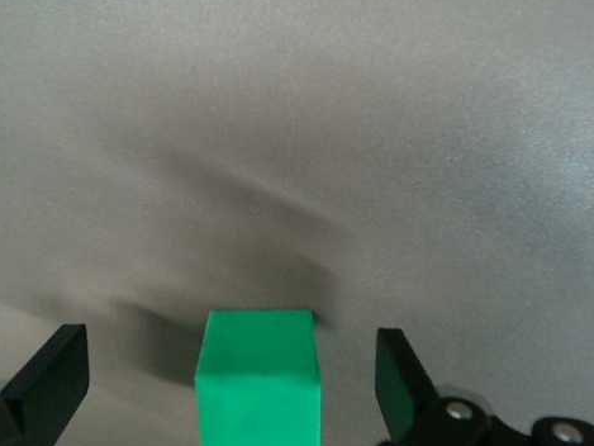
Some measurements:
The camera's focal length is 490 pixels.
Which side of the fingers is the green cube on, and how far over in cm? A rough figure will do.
Right by 1 centimeter
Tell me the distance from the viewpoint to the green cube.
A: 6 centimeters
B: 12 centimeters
B: 12 centimeters
